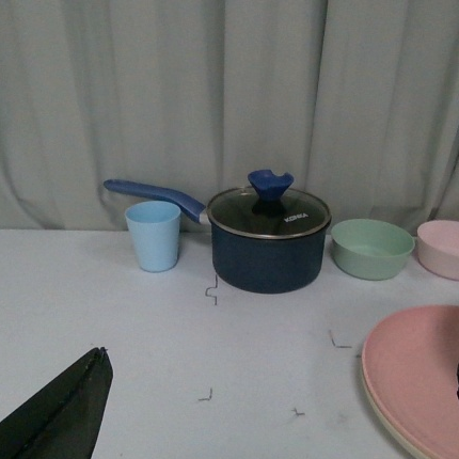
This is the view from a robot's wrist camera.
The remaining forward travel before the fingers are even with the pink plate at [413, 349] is 271 mm.
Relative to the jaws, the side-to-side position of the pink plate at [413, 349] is 182 mm to the right.
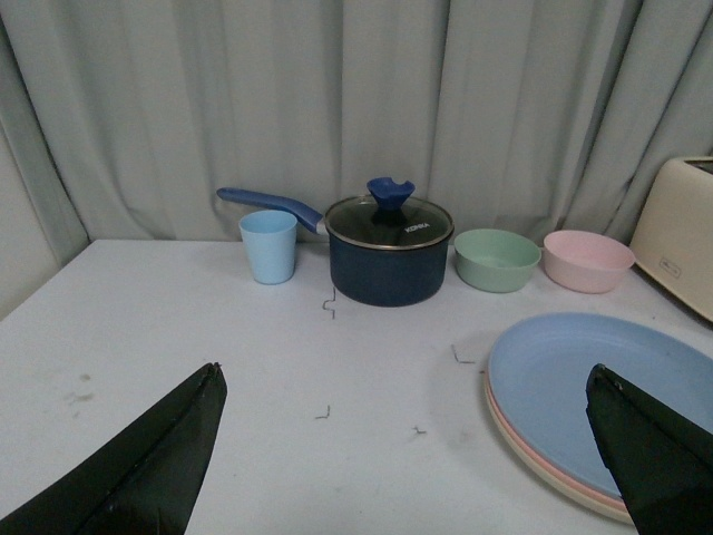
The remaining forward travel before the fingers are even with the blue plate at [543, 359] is 280 mm.
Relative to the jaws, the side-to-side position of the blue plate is 188 mm to the right.
